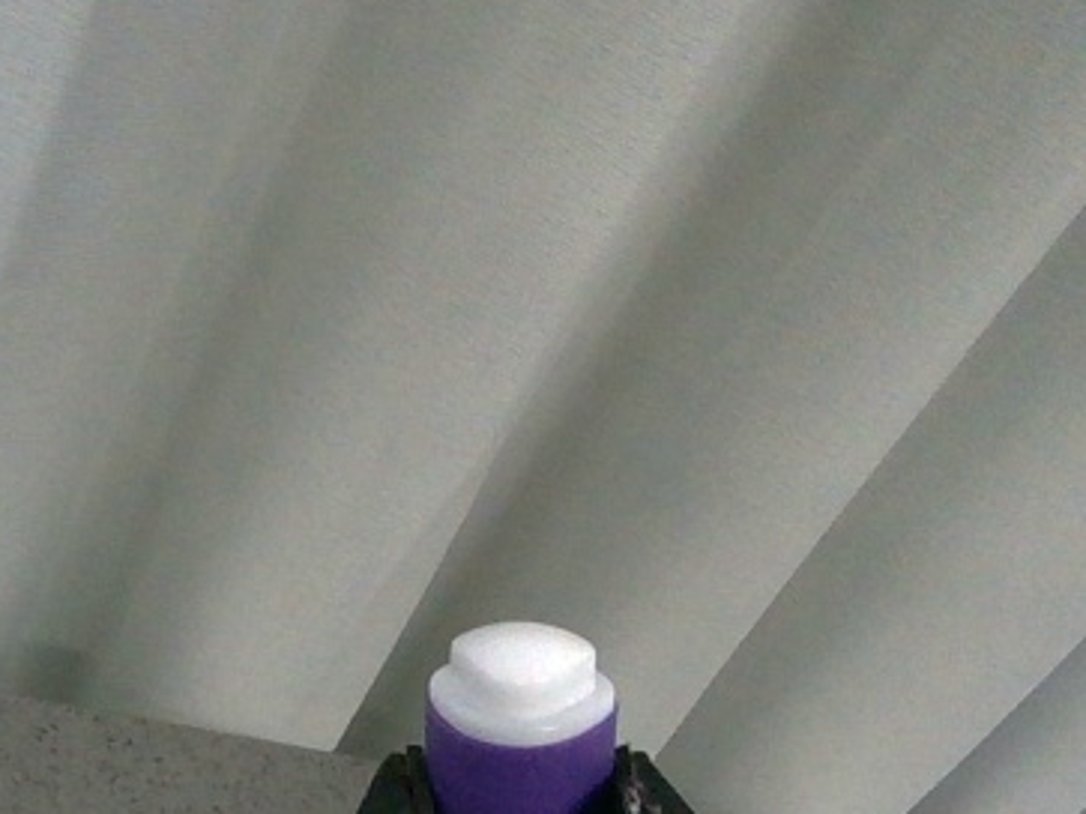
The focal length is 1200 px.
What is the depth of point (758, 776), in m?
0.552
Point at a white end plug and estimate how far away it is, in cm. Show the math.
Location: (522, 677)
Opposite edges: (432, 685), (611, 685)
Apparent span = 611 - 432 = 179 px
Actual span ~ 1.4 cm
Distance from the camera = focal length * actual span / apparent span = 1200 * 1.4 / 179 = 9.4 cm
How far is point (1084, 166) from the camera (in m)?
0.378
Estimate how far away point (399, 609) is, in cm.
43.9
